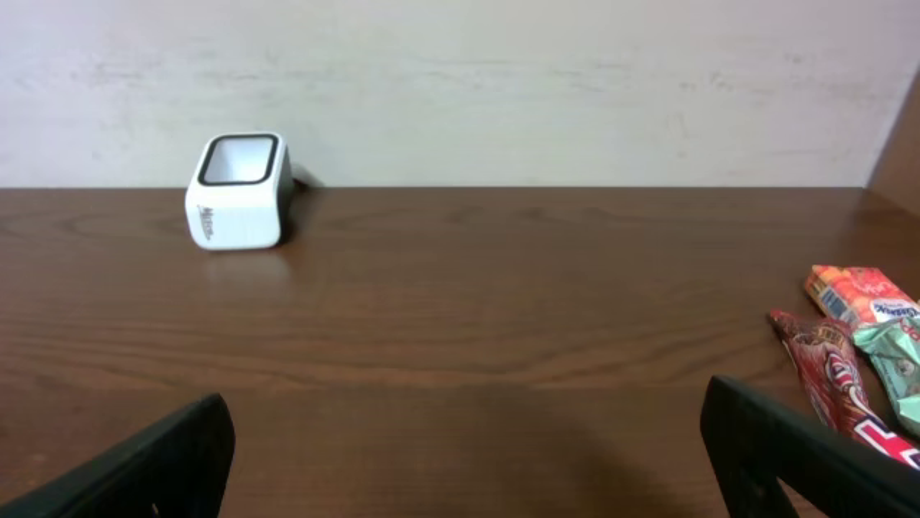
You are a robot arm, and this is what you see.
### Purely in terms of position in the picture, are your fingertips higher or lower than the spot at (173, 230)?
In the picture, the fingertips appear lower than the spot at (173, 230).

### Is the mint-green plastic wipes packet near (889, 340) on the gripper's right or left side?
Right, as far as I can tell.

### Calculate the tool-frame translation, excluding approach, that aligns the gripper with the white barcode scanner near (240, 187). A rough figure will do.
Aligning the claw with the white barcode scanner near (240, 187) in gripper coordinates takes 21 cm to the left and 6 cm down.

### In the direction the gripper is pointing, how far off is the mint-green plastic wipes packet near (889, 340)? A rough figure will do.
20 cm or so.

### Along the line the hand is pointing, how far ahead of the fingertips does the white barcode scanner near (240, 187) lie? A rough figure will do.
37 cm along the approach axis.

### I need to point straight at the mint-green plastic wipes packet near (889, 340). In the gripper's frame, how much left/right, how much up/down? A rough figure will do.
The in-plane displacement from the gripper axis to the mint-green plastic wipes packet near (889, 340) amounts to 31 cm to the right and 12 cm down.

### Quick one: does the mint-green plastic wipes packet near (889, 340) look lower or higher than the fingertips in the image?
In the image, the mint-green plastic wipes packet near (889, 340) appears higher than the fingertips.

